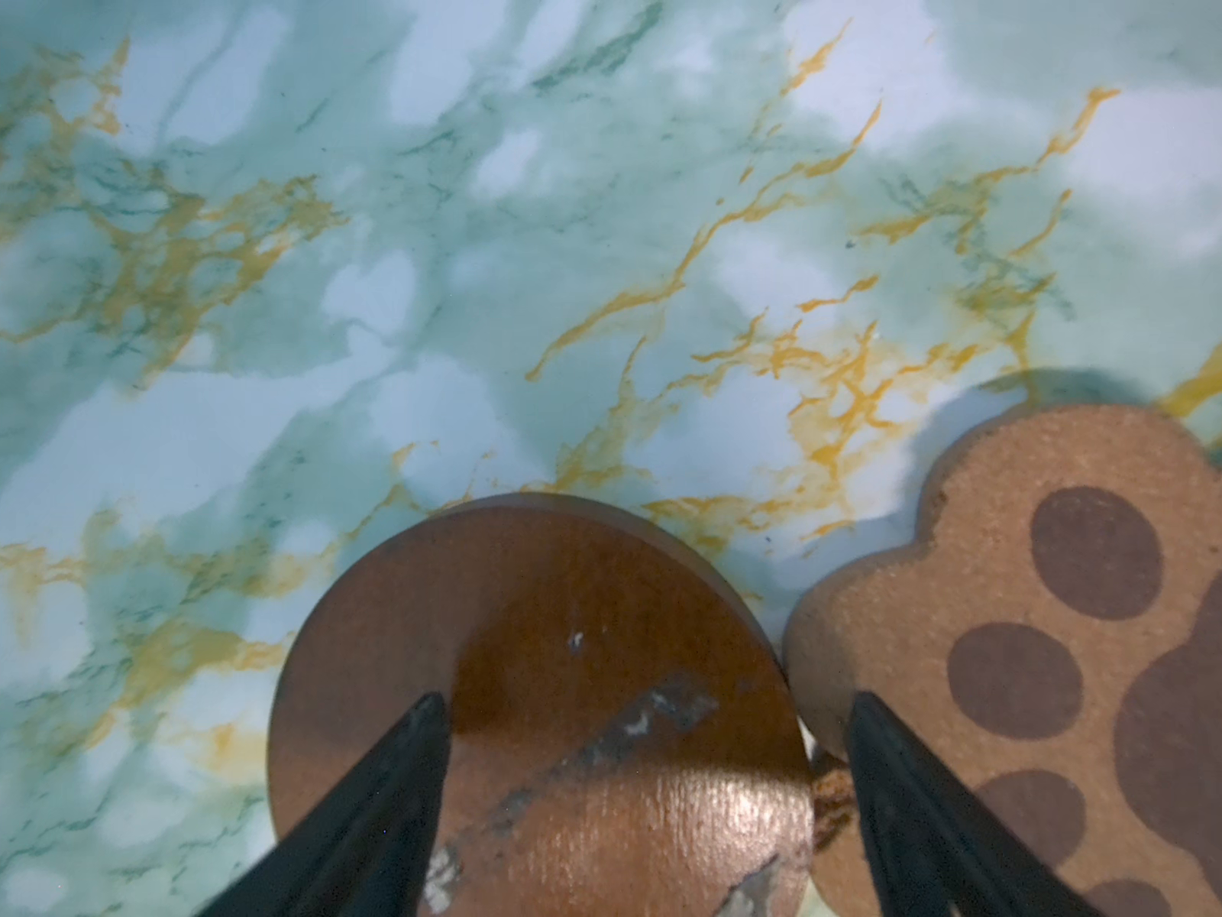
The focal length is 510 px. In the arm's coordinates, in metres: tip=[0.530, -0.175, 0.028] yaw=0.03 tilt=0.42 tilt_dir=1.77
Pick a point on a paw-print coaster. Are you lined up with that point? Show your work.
Paw-print coaster: pixel (1068, 634)
Where the gripper would land: (636, 714)
Error right in the picture ≈ 0.079 m
Error up in the picture ≈ 0.015 m
Picture right, in the arm's axes = (cos(yaw), sin(yaw)) = (cos(0.03), sin(0.03)) = (1.000, 0.030)
Picture up, in the arm's axes = (-sin(yaw), cos(yaw)) = (-0.030, 1.000)
Move = error right · picture right + error up · picture up = 0.079 · (1.000, 0.030) + 0.015 · (-0.030, 1.000) = (0.079, 0.017) m
Goal = tip + move = (0.530, -0.175) + (0.079, 0.017) = (0.609, -0.158) m
Length of the move = √(0.079² + 0.017²) = 0.081 m
Lined up (within 0.02 m)? 0.081 ≥ 0.02, so no
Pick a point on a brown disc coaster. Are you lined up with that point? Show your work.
Brown disc coaster: pixel (577, 618)
Where the gripper would land: (636, 714)
Error right in the picture ≈ -0.011 m
Error up in the picture ≈ 0.016 m
Picture right, in the arm's axes = (cos(yaw), sin(yaw)) = (cos(0.03), sin(0.03)) = (1.000, 0.030)
Picture up, in the arm's axes = (-sin(yaw), cos(yaw)) = (-0.030, 1.000)
Move = error right · picture right + error up · picture up = -0.011 · (1.000, 0.030) + 0.016 · (-0.030, 1.000) = (-0.011, 0.016) m
Goal = tip + move = (0.530, -0.175) + (-0.011, 0.016) = (0.519, -0.159) m
Length of the move = √((-0.011)² + 0.016²) = 0.019 m
Lined up (within 0.02 m)? 0.019 < 0.02, so yes
